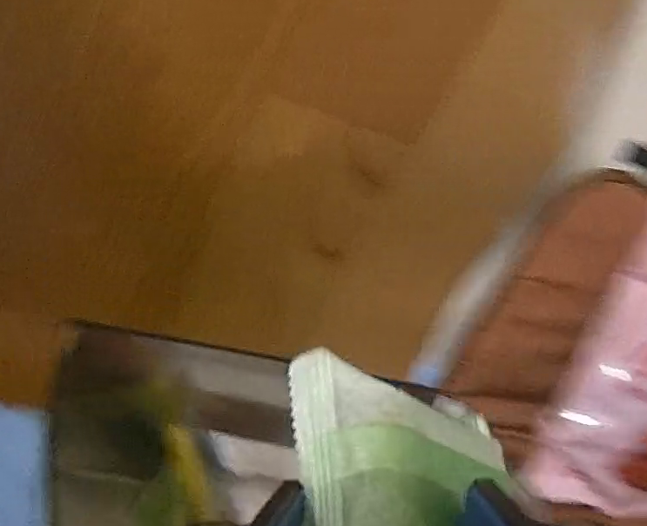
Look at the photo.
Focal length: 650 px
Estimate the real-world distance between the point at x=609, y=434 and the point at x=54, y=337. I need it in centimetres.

Around 35.3 centimetres.

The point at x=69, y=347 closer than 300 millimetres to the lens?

Yes.

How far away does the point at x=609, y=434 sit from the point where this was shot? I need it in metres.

Around 0.397 metres.

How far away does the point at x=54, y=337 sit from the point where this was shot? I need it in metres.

Around 0.334 metres.

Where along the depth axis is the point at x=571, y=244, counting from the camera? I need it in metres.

Around 0.414 metres.

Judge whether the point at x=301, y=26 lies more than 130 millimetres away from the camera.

Yes.

